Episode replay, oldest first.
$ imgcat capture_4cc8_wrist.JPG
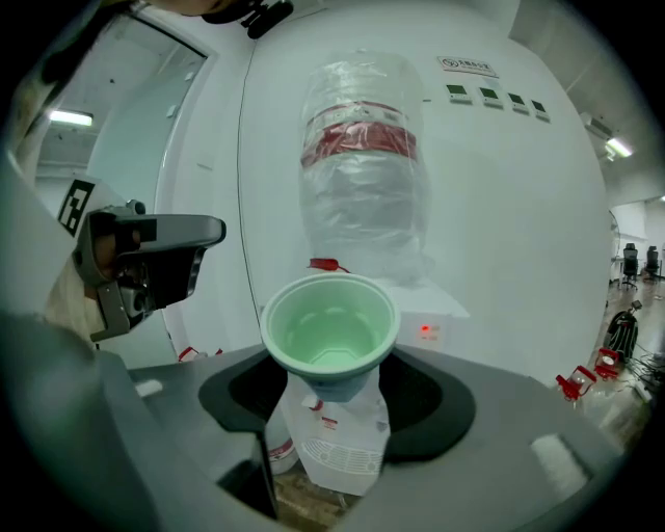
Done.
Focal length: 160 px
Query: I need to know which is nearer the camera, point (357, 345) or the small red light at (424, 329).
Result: point (357, 345)
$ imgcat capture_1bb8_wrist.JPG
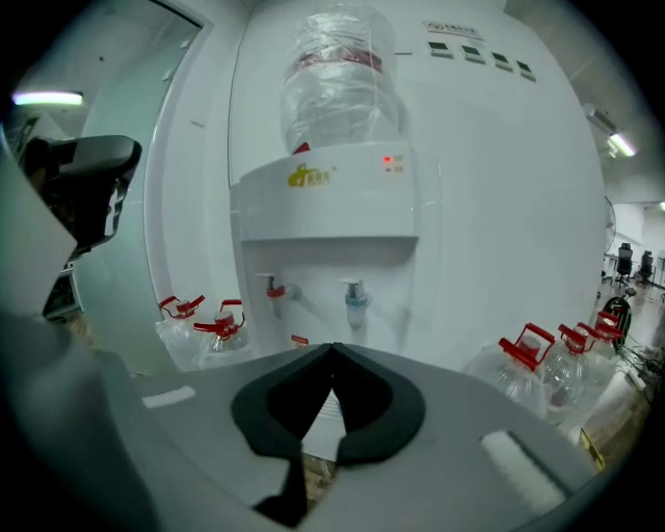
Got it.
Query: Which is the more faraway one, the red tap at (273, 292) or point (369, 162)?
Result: the red tap at (273, 292)
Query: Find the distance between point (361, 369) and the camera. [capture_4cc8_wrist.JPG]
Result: roughly 65 mm
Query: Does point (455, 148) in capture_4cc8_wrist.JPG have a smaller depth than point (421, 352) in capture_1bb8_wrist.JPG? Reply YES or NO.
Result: NO
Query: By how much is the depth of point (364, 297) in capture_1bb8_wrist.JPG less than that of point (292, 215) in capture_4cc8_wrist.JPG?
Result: 354 mm
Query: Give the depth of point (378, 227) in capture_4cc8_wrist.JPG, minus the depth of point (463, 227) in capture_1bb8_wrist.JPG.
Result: -70 mm
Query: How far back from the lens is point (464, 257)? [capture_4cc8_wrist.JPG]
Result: roughly 359 mm
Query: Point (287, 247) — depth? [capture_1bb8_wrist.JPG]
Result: roughly 235 mm
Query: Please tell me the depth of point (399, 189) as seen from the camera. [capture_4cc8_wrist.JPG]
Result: roughly 203 mm
